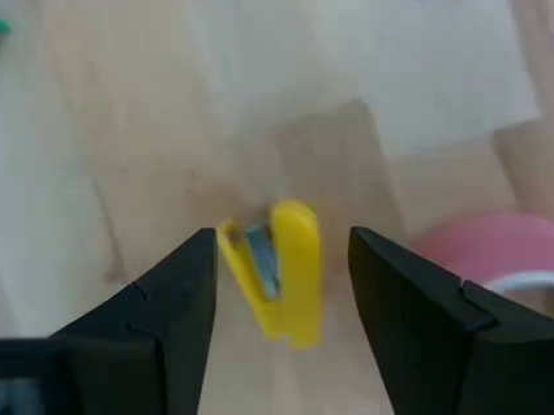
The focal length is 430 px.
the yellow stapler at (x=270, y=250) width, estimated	2.3 centimetres
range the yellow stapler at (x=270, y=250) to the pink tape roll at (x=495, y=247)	5.7 centimetres
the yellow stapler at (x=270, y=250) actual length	3.7 centimetres
